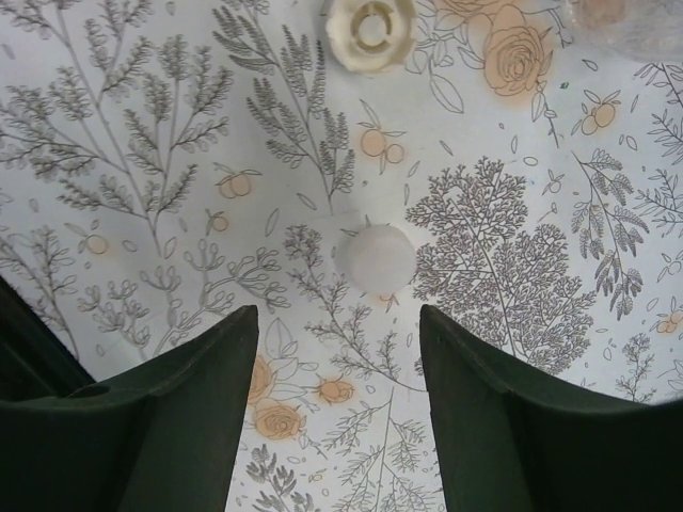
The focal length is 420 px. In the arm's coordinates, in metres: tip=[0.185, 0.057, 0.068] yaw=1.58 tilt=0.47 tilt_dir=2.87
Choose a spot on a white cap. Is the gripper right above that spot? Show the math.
White cap: pixel (380, 260)
Spot straight below the gripper: (323, 253)
Offset right in the picture ≈ 0.028 m
Offset up in the picture ≈ -0.005 m
Picture right, in the arm's axes = (cos(yaw), sin(yaw)) = (cos(1.58), sin(1.58)) = (-0.009, 1.000)
Picture up, in the arm's axes = (-sin(yaw), cos(yaw)) = (-1.000, -0.009)
Move = offset right × picture right + offset up × picture up = 0.028 × (-0.009, 1.000) + (-0.005) × (-1.000, -0.009) = (0.005, 0.028) m
Goal = tip + move = (0.185, 0.057) + (0.005, 0.028) = (0.190, 0.085) m
Length of the move = √(0.005² + 0.028²) = 0.028 m
Lined up (within 0.02 m)? 0.028 ≥ 0.02, so no
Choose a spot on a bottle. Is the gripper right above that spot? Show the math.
Bottle: pixel (641, 29)
Spot straight below the gripper: (323, 253)
Offset right in the picture ≈ 0.136 m
Offset up in the picture ≈ 0.096 m
Picture right, in the arm's axes = (cos(yaw), sin(yaw)) = (cos(1.58), sin(1.58)) = (-0.009, 1.000)
Picture up, in the arm's axes = (-sin(yaw), cos(yaw)) = (-1.000, -0.009)
Move = offset right × picture right + offset up × picture up = 0.136 × (-0.009, 1.000) + 0.096 × (-1.000, -0.009) = (-0.097, 0.135) m
Goal = tip + move = (0.185, 0.057) + (-0.097, 0.135) = (0.088, 0.192) m
Length of the move = √((-0.097)² + 0.135²) = 0.166 m
Lined up (within 0.02 m)? 0.166 ≥ 0.02, so no
